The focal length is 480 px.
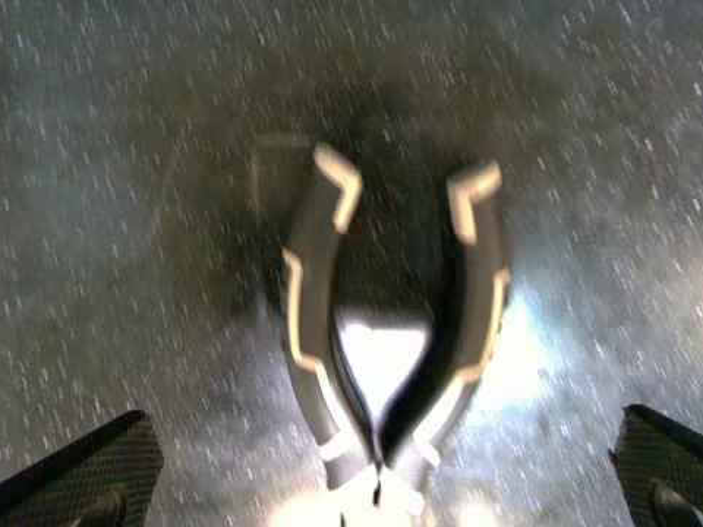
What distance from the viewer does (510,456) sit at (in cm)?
14.4

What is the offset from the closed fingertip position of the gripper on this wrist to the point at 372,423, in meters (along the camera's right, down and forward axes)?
(0.001, 0.011, 0.043)

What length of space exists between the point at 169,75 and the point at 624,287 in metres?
0.133

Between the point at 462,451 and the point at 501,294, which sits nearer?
the point at 501,294

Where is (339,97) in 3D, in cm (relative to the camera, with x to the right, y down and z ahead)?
(-0.3, -4.1, 11.7)

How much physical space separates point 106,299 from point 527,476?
0.136 meters

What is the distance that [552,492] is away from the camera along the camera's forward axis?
14.8cm

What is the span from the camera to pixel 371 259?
12.8 cm

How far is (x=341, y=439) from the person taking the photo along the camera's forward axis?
0.126m

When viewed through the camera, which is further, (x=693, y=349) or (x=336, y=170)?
(x=693, y=349)

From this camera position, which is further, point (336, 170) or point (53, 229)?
point (53, 229)

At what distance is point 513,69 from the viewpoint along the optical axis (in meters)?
0.116

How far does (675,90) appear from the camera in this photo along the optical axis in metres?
0.120

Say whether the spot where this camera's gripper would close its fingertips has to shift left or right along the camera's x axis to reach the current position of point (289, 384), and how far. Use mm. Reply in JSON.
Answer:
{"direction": "left", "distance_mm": 23}

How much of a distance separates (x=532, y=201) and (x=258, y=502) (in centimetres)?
12.1

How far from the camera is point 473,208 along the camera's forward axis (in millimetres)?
110

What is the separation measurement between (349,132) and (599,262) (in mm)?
78

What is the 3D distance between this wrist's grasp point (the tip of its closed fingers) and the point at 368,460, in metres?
0.042

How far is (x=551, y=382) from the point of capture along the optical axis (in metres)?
0.138

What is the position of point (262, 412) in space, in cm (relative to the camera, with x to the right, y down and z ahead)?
(-2.6, 4.3, 13.9)

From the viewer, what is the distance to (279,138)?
120mm

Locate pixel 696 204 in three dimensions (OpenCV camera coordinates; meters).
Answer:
(0.096, -0.016, 0.126)

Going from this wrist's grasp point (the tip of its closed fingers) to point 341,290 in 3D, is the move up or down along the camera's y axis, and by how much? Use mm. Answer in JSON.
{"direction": "up", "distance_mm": 29}

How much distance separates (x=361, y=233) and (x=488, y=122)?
0.142ft

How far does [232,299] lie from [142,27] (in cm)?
7.0
